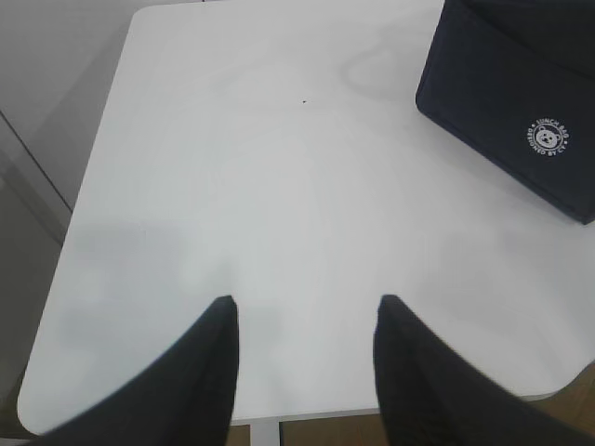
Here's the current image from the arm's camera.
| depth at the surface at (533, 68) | 0.336 m |
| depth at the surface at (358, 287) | 0.347 m |
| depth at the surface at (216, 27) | 0.601 m |
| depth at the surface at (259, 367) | 0.314 m |
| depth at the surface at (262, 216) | 0.398 m |
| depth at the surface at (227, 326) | 0.102 m |
